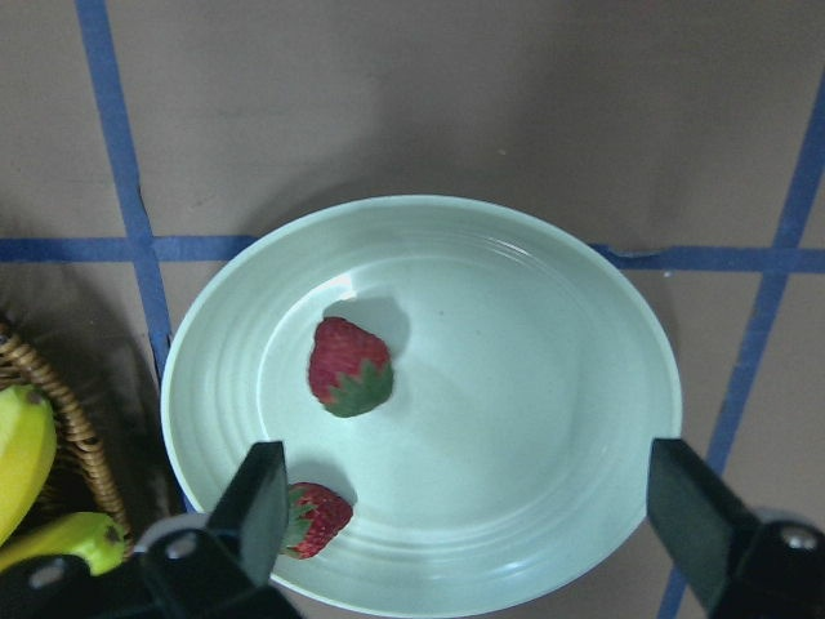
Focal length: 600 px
For the strawberry near column 351, row 368, the width is 3.1 centimeters.
